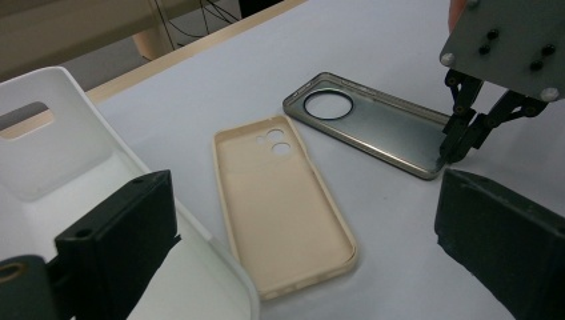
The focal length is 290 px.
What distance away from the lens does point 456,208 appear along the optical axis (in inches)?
3.14

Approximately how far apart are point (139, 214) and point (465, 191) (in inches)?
3.36

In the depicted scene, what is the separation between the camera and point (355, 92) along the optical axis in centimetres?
32.7

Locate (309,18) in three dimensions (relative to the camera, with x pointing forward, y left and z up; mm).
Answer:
(495, -47, 244)

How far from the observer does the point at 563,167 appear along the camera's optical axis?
0.752 ft

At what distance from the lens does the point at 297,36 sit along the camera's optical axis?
1.477 feet

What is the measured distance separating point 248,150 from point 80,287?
0.22 metres

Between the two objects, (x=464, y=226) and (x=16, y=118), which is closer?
(x=464, y=226)

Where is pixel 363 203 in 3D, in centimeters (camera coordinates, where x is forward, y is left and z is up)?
(22.5, -6.3, -3.4)

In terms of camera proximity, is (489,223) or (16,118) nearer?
(489,223)

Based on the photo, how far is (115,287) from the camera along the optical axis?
0.07 metres

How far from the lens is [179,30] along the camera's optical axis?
2192 mm

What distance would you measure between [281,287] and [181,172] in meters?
0.14

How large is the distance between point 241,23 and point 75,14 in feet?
3.92

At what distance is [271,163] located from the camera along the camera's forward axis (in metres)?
0.26

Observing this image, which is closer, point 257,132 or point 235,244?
point 235,244

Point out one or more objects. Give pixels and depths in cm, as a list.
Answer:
- long white bin (72, 132): 26.3 cm
- silver case (373, 123): 28.9 cm

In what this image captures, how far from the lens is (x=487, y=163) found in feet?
0.79
